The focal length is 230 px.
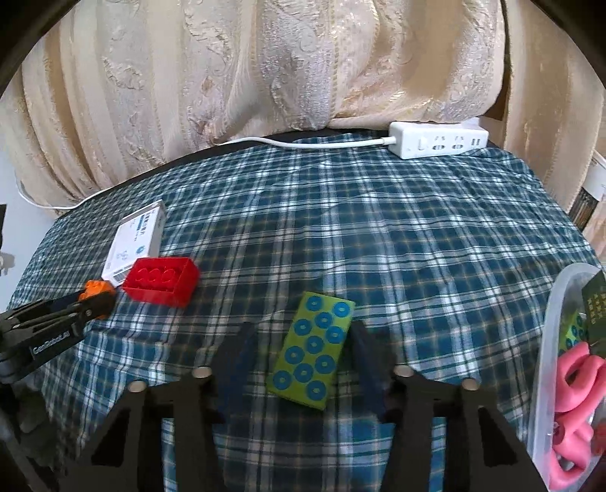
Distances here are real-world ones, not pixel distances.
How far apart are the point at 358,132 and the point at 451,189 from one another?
178 millimetres

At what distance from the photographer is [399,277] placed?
0.15m

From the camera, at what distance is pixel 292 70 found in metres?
0.21

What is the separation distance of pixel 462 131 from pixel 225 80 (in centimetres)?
35.6

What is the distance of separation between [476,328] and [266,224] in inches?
7.13

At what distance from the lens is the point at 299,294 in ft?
0.49

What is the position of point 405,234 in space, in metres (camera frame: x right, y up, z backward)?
(0.079, 0.026, -0.171)

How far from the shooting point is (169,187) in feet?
0.94

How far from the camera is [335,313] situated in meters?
0.13

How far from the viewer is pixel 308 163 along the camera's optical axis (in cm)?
26.7

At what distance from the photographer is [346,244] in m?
0.17

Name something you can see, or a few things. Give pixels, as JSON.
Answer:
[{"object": "clear tub", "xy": [549, 340]}]

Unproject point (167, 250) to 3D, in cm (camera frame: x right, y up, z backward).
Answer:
(-13.3, 1.6, -19.9)

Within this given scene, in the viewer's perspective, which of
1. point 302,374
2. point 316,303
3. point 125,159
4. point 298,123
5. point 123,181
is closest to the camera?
point 302,374

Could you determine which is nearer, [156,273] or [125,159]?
[156,273]

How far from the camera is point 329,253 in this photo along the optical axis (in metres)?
0.17

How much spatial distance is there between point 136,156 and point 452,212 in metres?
0.54

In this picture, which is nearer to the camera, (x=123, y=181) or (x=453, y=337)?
(x=453, y=337)
